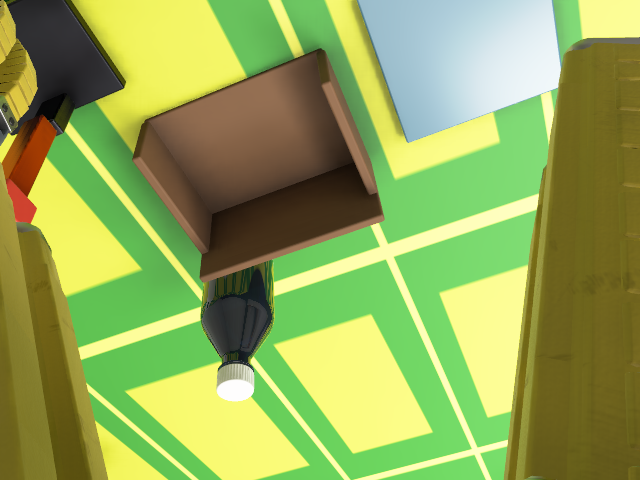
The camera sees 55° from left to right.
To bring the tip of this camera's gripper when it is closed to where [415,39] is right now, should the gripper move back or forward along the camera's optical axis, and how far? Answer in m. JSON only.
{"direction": "forward", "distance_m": 0.336}

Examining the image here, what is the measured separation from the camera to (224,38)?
48.2 cm

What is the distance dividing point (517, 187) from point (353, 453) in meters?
0.512

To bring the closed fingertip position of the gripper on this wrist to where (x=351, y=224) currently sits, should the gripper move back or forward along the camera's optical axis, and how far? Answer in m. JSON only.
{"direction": "forward", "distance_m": 0.357}

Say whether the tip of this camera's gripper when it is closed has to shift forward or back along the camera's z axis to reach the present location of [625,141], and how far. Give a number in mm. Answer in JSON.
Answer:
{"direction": "back", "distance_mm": 47}

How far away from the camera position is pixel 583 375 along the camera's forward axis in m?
0.069

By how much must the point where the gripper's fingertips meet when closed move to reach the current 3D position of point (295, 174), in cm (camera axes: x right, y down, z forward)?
(-1.4, -4.1, 42.2)

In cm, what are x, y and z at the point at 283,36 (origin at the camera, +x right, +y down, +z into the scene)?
(-2.9, -16.1, 48.4)

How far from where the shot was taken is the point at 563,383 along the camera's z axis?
2.72 inches

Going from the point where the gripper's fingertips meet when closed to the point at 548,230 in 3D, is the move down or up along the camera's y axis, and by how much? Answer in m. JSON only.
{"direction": "down", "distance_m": 0.018}

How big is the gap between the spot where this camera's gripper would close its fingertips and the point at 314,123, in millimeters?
396

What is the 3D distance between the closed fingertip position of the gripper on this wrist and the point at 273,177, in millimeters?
426

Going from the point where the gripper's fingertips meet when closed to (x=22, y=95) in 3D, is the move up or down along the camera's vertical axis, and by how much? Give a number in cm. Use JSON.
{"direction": "up", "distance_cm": 6.2}

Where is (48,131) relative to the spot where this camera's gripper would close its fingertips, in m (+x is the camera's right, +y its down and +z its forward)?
(-0.191, -0.061, 0.306)

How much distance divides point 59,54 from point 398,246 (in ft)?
1.195

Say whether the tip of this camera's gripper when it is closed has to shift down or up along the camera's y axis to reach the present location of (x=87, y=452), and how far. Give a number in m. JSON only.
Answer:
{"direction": "down", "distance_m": 0.055}

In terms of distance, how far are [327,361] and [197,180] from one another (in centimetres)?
31.5

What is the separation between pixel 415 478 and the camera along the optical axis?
99.0cm

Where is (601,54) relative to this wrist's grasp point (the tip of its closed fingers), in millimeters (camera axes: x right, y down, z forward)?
(64, -17, -24)

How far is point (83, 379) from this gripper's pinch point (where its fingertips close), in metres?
0.065
